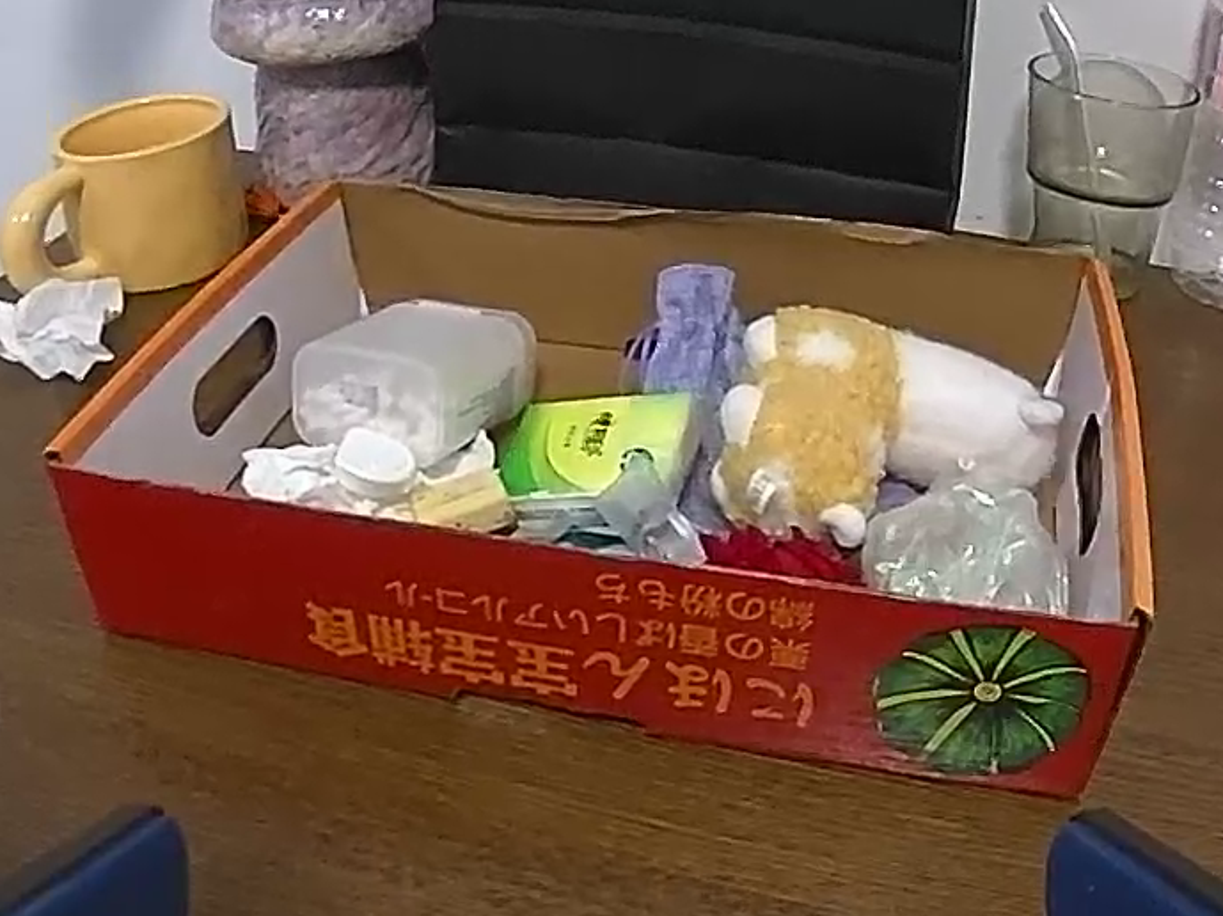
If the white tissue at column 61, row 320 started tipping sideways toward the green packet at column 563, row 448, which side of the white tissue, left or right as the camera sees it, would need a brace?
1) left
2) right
2
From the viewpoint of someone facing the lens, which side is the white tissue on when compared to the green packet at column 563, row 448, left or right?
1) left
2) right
2
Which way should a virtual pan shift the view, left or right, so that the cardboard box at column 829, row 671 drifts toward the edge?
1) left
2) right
1
